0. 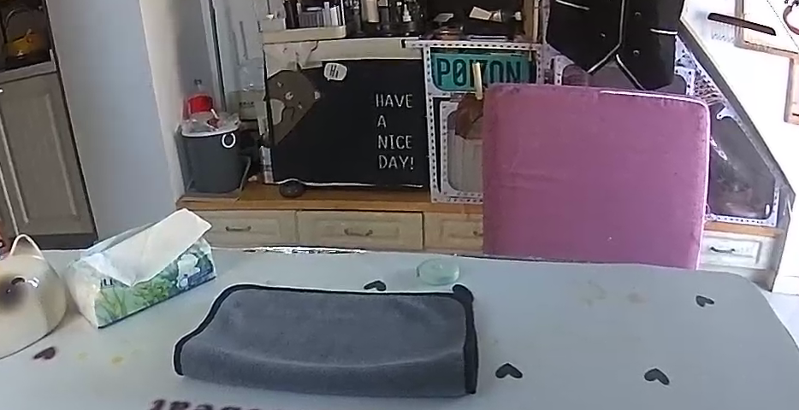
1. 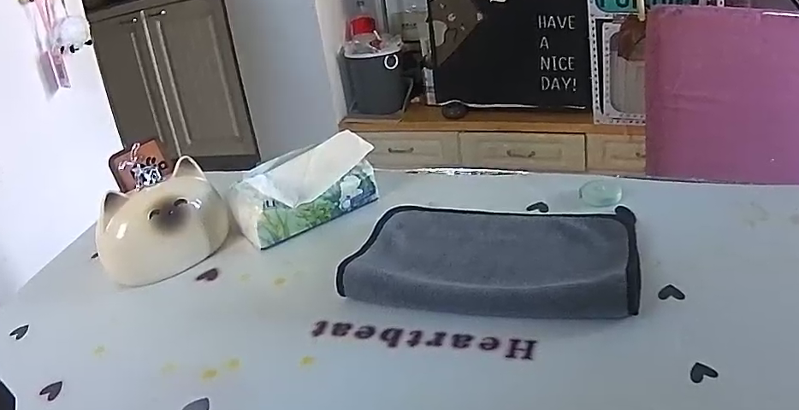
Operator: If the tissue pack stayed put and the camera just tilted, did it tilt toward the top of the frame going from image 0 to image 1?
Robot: no
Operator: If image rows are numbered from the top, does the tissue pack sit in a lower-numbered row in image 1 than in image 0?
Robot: yes
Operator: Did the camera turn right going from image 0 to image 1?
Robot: no
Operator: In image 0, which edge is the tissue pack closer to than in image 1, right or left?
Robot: left
